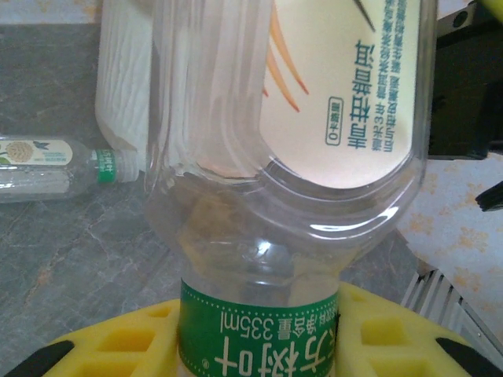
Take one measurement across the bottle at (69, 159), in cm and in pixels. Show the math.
True span ≈ 6.5 cm
Edges: (69, 138), (69, 197)
Span in the image = 197 − 138 = 59 px
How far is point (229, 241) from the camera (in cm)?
6.9
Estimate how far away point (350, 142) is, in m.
0.066
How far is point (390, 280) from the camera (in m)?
0.566
